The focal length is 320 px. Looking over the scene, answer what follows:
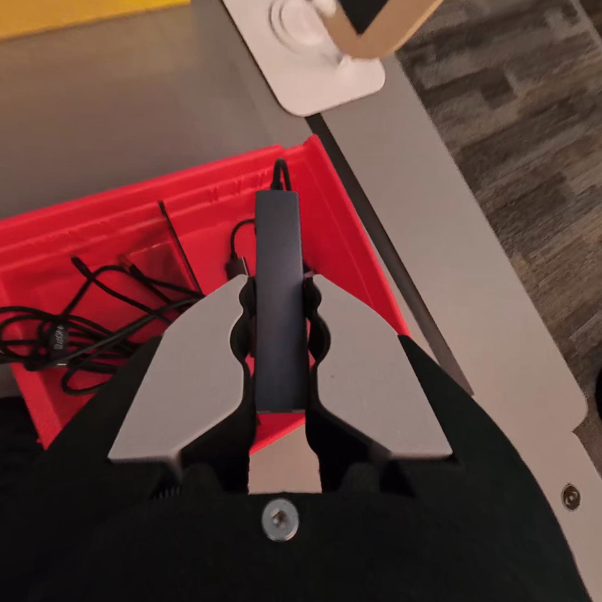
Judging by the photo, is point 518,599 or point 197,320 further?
point 197,320

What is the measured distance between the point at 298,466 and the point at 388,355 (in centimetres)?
29.2

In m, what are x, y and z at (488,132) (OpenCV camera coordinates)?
(0.860, -0.776, 1.508)

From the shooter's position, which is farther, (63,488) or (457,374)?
(457,374)

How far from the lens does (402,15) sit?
238mm

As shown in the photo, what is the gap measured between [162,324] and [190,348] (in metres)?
0.240

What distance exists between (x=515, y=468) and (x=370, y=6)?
0.318 metres

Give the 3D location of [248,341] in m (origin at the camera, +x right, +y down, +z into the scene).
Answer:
(-0.018, 0.014, 0.109)

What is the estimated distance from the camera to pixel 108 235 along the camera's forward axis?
0.859 feet

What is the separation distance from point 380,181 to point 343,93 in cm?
12.5

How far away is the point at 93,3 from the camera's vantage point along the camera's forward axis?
12.50 inches

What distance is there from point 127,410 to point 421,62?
6.118ft

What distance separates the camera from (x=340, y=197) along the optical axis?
0.921ft

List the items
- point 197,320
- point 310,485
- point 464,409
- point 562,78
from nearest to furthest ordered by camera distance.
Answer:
point 464,409 → point 197,320 → point 310,485 → point 562,78

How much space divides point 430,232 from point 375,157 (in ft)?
0.401

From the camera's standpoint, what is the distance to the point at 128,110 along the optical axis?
1.096ft

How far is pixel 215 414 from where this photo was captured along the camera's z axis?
2.78 inches

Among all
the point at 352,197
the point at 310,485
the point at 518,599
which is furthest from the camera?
the point at 352,197

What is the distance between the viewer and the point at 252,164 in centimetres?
26.7

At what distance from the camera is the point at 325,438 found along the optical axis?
0.239ft

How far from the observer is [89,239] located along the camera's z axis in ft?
0.840

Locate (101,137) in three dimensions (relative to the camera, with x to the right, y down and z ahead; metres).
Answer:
(-0.210, -0.172, 0.322)

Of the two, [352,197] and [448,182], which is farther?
[448,182]
